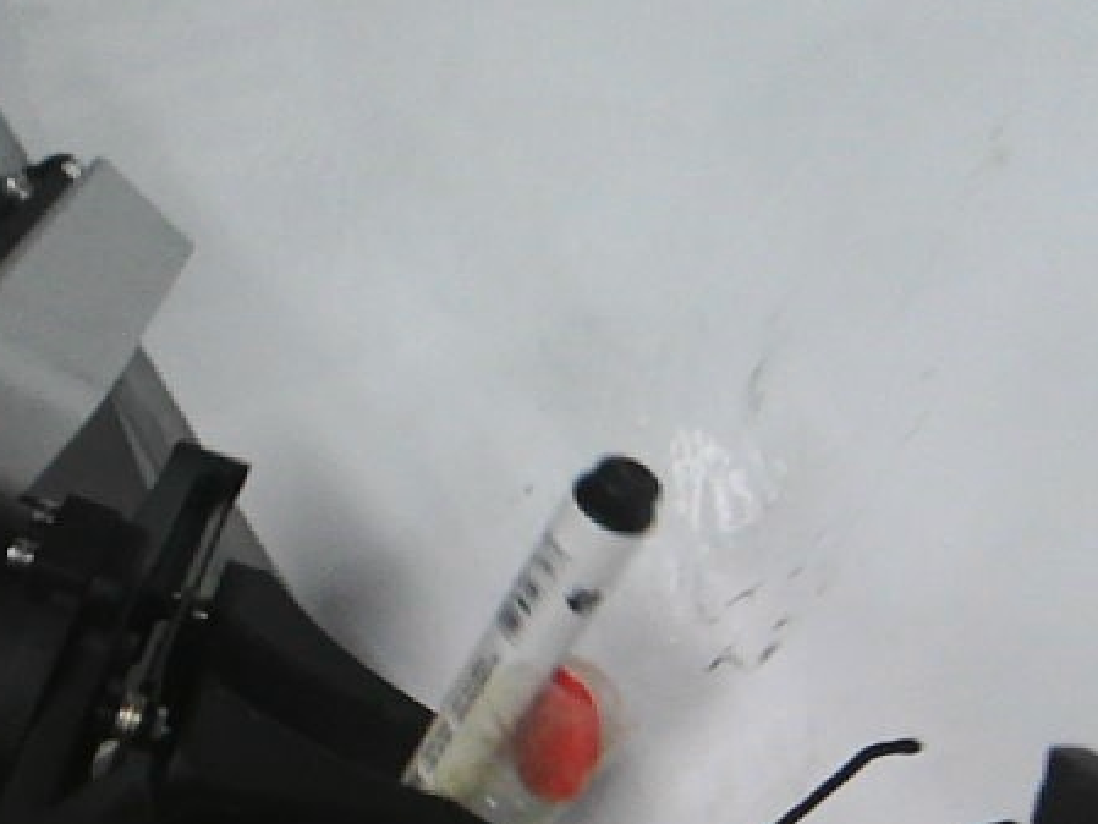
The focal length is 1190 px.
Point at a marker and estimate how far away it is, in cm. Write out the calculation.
Pixel: (588, 541)
Opposite edges: (500, 609), (567, 649)
Span in pixels = √((567 - 500)² + (649 - 609)²) = 78 px
True span ≈ 1.5 cm
Distance from the camera = focal length × true span / span in pixels = 1190 × 1.5 / 78 = 22.9 cm
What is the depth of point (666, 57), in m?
0.33
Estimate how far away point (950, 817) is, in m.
0.24
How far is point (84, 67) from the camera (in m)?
0.55
